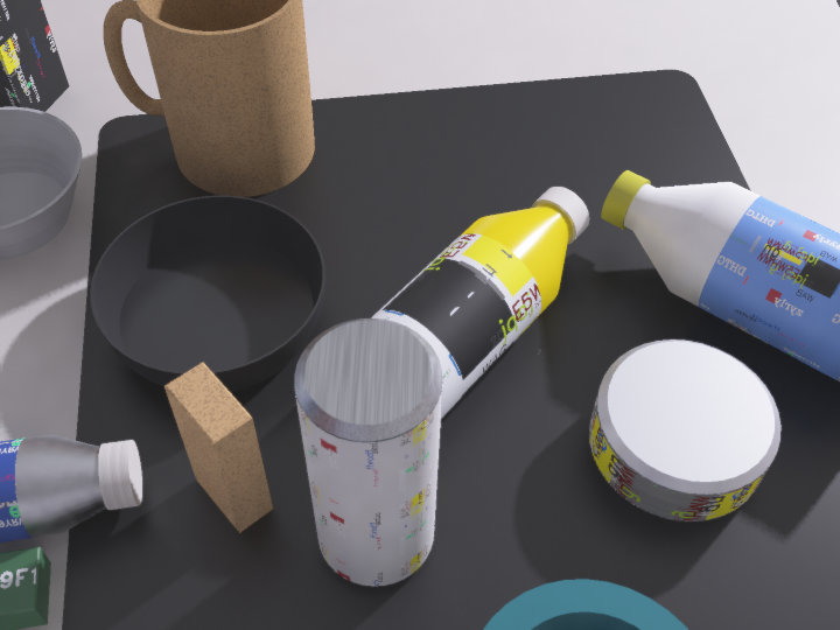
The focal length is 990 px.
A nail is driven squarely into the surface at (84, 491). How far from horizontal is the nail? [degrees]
approx. 37 degrees

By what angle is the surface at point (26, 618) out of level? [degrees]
approx. 90 degrees

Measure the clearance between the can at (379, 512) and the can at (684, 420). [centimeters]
approx. 8.4 centimeters

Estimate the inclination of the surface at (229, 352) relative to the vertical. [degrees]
approx. 90 degrees

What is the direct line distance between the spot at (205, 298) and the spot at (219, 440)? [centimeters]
approx. 15.8 centimeters

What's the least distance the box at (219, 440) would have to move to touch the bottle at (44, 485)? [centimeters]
approx. 2.4 centimeters

